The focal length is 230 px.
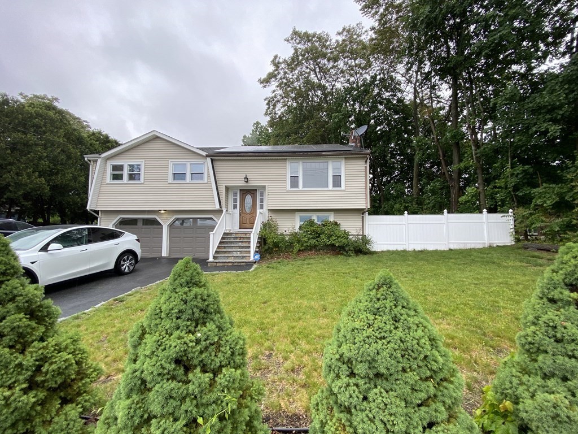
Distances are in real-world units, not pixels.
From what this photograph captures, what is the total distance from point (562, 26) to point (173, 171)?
17789mm

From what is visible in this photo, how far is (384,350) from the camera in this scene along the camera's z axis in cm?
112

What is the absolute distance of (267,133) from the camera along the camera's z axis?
86.0 feet

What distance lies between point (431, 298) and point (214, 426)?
450cm

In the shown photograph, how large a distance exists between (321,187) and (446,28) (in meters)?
11.3

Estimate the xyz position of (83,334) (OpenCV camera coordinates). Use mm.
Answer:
(-2921, 1668, 3309)

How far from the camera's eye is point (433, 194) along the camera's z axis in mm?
16031

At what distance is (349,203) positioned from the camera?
35.6ft

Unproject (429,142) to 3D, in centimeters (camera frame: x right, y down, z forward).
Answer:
(965, -509, 1592)

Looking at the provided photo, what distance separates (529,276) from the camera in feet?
18.6

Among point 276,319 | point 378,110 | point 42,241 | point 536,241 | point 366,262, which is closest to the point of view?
point 276,319

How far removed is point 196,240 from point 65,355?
33.5 feet

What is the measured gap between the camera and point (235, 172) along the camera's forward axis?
11.4 m

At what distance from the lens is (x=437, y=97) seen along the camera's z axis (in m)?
16.0

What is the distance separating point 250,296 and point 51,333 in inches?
133

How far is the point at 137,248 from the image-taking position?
746 centimetres

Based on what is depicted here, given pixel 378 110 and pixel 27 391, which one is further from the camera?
pixel 378 110

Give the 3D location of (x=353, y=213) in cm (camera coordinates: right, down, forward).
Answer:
(311, -15, 1127)

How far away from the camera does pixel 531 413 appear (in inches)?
47.5

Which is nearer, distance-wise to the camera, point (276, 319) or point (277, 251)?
point (276, 319)

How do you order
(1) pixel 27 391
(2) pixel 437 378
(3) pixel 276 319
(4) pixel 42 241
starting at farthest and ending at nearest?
(4) pixel 42 241
(3) pixel 276 319
(1) pixel 27 391
(2) pixel 437 378

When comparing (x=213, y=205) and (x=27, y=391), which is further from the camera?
(x=213, y=205)

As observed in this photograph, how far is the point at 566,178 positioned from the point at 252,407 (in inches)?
507
